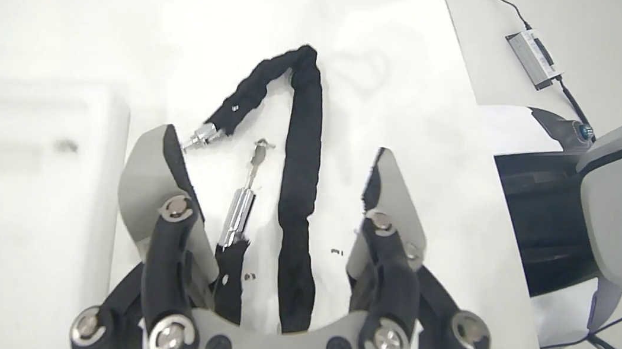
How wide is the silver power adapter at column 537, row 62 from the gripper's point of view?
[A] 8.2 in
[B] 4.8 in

B

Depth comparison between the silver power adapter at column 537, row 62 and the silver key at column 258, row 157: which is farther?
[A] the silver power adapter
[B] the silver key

A

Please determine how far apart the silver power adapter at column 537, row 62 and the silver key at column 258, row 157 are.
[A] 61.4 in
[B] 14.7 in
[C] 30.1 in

A

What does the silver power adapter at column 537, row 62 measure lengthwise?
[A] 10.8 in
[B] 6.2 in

A

